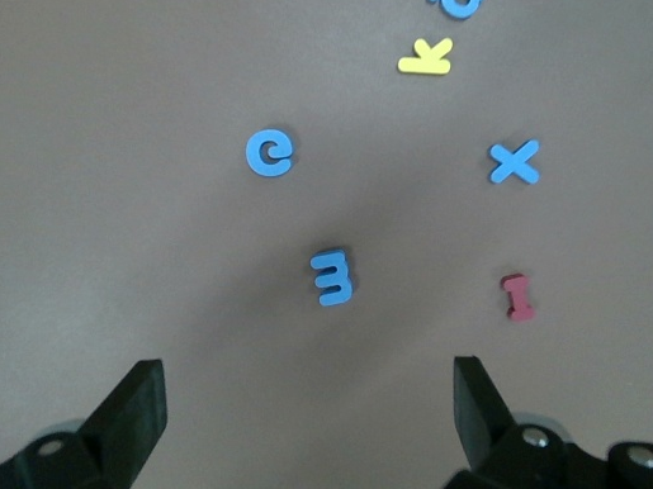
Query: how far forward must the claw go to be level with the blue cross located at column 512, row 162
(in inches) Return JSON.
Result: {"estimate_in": 7}
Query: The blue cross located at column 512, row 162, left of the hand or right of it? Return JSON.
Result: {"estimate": "right"}
